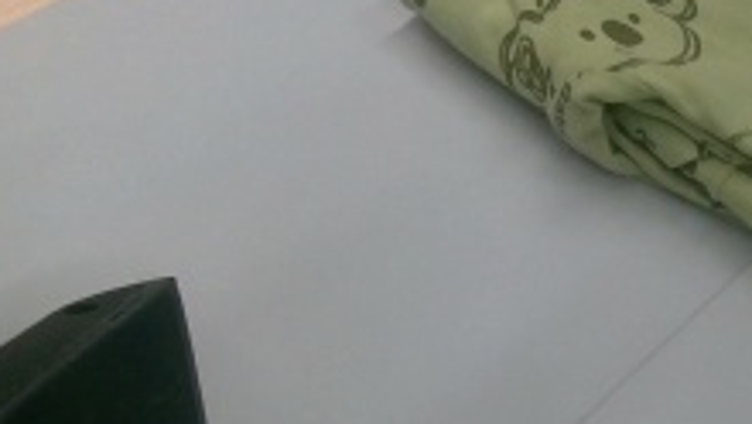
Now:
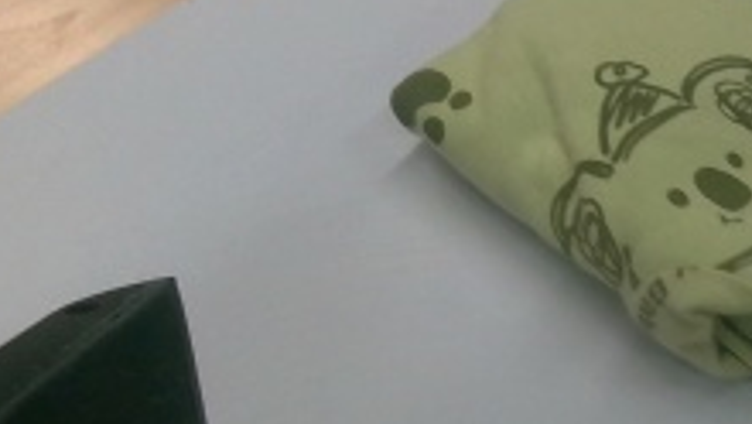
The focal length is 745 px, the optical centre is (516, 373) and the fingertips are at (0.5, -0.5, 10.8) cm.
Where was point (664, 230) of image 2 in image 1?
[575, 53]
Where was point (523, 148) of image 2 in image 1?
[483, 6]
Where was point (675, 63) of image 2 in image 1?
out of view
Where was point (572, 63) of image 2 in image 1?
out of view
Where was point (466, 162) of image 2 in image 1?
[442, 20]
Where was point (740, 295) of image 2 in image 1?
[620, 87]
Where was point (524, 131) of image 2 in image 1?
out of view
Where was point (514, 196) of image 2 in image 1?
[474, 42]
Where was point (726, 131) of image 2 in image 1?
[630, 0]
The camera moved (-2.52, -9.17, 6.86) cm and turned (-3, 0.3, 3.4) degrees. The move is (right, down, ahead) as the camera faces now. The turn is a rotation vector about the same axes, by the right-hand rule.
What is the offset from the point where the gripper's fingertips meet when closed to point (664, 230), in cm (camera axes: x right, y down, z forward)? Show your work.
Same point in image 1: (575, 53)
Lens distortion: small
Corrected for the turn = (575, 53) rotated by (3, -0.3, -3.4) degrees = (552, 3)
Disparity in y = 3 - 230 = -227 px
Pixels from centre = 3 - 373 = -370 px
Depth = (focal length · move down - pixels from centre · move ahead) / disparity = (745 · (-9.17) - (-370) · 6.86) / (-227) = (-6831.65 - (-2538.2)) / (-227) = -4293.45 / (-227) = 18.9 cm
Right of the camera = (x - centre x) · depth / focal length = (664 - 516) · 18.9 / 745 = 3.8 cm
Down from the camera = (y - centre y) · depth / focal length = (230 - 373) · 18.9 / 745 = -3.6 cm
Offset = (right, down, depth) - fingertips = (3.8, -3.6, 18.9) - (0.5, -0.5, 10.8) = (3.3, -3.1, 8.1) cm
Between the fingers? no
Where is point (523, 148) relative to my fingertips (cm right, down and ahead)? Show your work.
Same point in image 1: (483, 6)
Lens distortion: small
Corrected for the turn = (483, 6) rotated by (3, -0.3, -3.4) degrees = (455, -41)
Disparity in y = -41 - 148 = -189 px
Pixels from centre = -41 - 373 = -414 px
Depth = (focal length · move down - pixels from centre · move ahead) / disparity = (745 · (-9.17) - (-414) · 6.86) / (-189) = (-6831.65 - (-2840.04)) / (-189) = -3991.61 / (-189) = 21.1 cm
Right of the camera = (x - centre x) · depth / focal length = (523 - 516) · 21.1 / 745 = 0.2 cm
Down from the camera = (y - centre y) · depth / focal length = (148 - 373) · 21.1 / 745 = -6.4 cm
Offset = (right, down, depth) - fingertips = (0.2, -6.4, 21.1) - (0.5, -0.5, 10.8) = (-0.3, -5.9, 10.3) cm
Between the fingers? no
